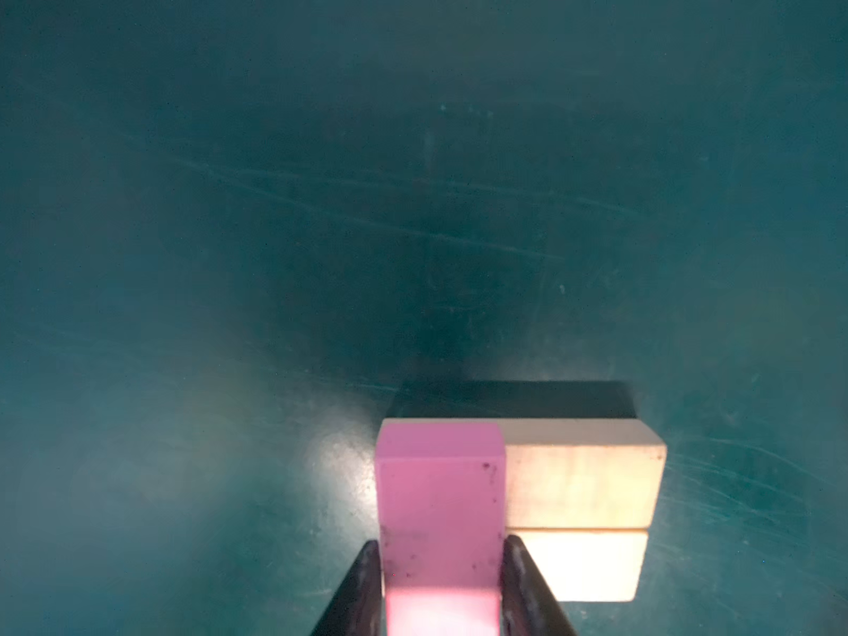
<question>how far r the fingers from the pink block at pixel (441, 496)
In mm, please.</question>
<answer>Roughly 23 mm</answer>
